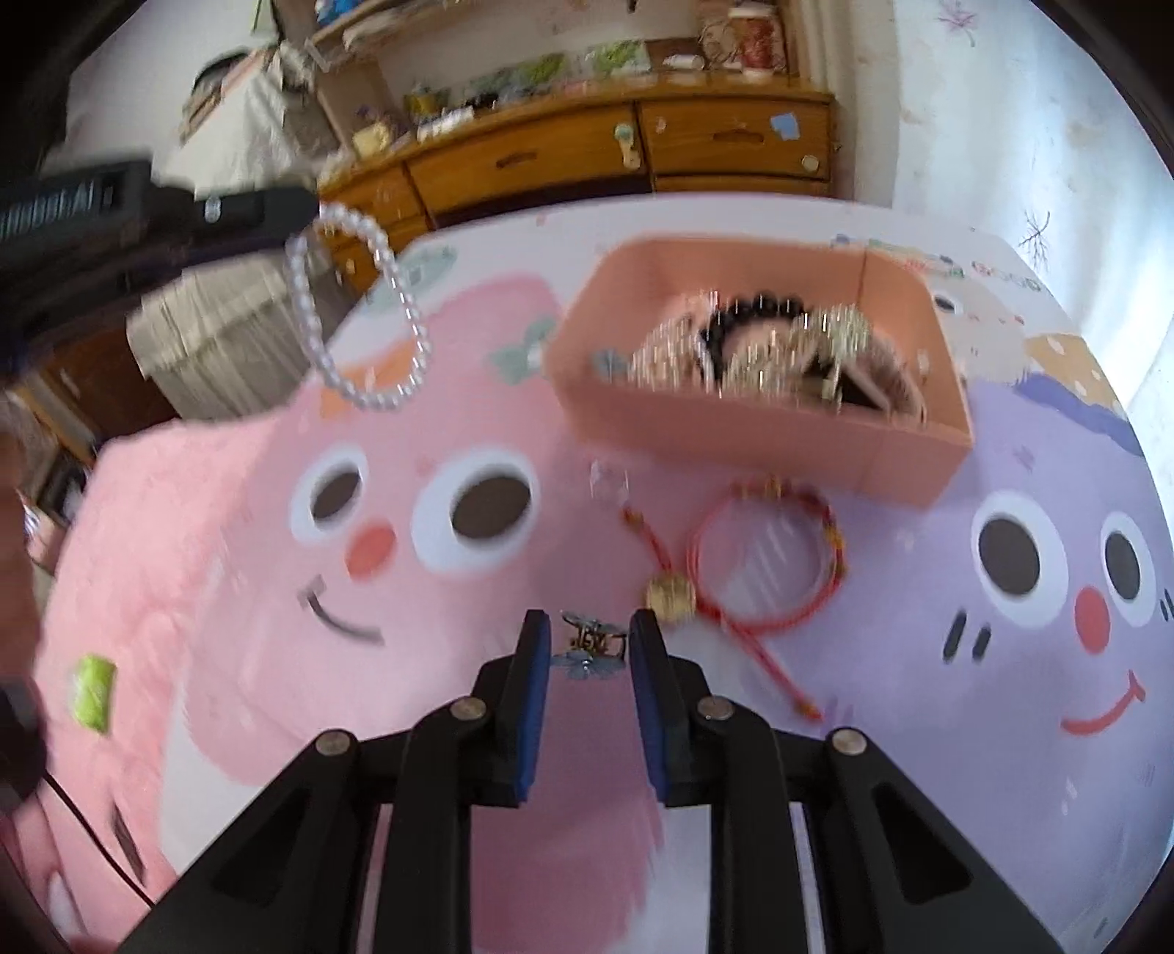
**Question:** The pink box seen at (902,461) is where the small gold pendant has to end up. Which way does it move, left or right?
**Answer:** Right

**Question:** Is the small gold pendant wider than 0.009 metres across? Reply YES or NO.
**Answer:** YES

